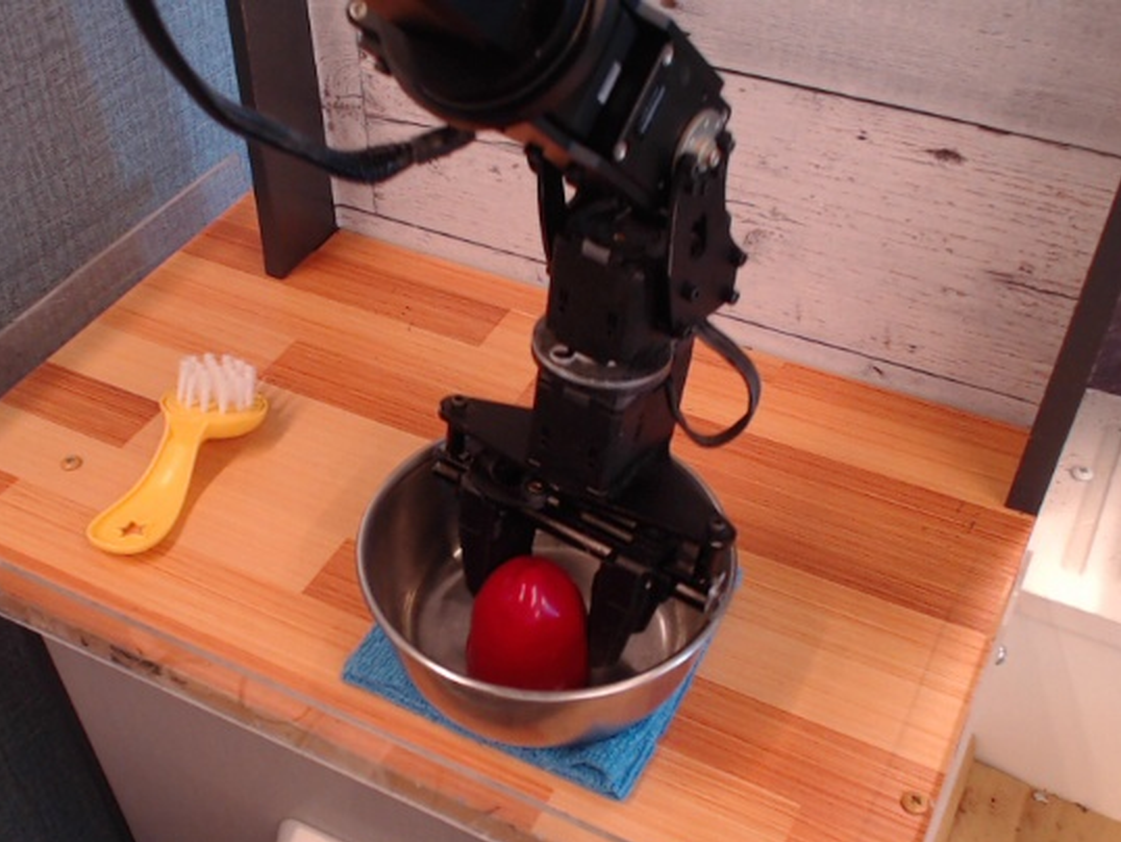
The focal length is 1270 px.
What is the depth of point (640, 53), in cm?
27.7
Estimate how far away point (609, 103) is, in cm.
27.9
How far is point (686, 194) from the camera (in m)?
0.307
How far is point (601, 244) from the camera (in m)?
0.327
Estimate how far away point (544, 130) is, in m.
0.268
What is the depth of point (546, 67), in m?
0.237
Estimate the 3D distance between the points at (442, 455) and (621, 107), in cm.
16.1
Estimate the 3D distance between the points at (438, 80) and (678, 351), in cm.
14.9
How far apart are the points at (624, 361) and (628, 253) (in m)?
0.031
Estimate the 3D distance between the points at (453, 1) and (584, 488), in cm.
17.9
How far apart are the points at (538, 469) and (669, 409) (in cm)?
4.5
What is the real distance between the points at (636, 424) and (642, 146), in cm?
10.1
